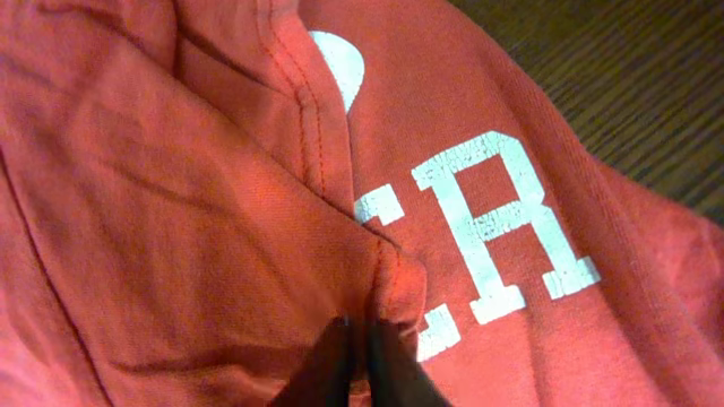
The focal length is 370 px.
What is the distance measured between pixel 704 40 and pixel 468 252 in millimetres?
110

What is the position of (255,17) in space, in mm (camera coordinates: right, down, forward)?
(-34, -61, 121)

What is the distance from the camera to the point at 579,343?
0.096 meters

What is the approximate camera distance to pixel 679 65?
0.399 ft

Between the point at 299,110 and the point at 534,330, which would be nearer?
the point at 534,330

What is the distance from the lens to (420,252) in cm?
10.5

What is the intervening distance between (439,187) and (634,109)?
0.075 meters

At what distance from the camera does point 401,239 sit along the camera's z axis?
0.106 meters

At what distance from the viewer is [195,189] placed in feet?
0.380

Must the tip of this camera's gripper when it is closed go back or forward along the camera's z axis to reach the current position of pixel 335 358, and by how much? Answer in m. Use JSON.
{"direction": "back", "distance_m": 0.025}

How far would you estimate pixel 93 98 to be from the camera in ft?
0.394

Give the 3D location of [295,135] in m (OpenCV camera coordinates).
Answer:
(-0.020, -0.021, 0.117)

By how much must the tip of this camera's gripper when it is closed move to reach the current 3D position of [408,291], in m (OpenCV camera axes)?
(0.014, -0.010, 0.006)

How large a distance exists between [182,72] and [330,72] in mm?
52

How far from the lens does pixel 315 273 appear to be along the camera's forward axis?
0.341 feet

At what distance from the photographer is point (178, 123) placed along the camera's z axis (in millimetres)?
118

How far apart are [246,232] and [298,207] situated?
1.8 cm

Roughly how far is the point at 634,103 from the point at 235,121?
5.22 inches

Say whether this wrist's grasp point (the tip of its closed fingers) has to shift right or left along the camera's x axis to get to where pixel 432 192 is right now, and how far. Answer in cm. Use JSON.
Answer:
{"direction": "right", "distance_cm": 2.2}

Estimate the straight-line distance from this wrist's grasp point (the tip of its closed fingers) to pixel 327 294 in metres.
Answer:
0.015

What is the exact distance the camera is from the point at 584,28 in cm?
12.7

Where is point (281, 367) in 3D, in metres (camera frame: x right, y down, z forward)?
(-0.022, 0.046, 0.102)

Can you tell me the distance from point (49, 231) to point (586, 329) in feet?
0.526

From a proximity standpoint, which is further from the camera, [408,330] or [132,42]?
[132,42]
